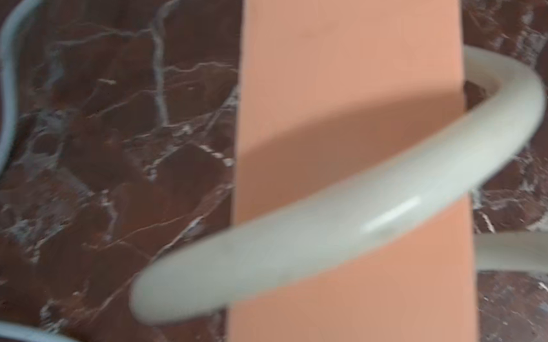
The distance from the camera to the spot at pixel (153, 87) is 355 mm.
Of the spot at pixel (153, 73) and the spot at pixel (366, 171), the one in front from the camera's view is the spot at pixel (366, 171).
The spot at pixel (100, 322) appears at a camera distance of 332 mm.
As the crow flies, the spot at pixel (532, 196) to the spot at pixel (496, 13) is 145 mm.
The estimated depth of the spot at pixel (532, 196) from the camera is 303 mm.
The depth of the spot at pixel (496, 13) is 327 mm.
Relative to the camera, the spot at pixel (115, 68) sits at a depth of 361 mm.
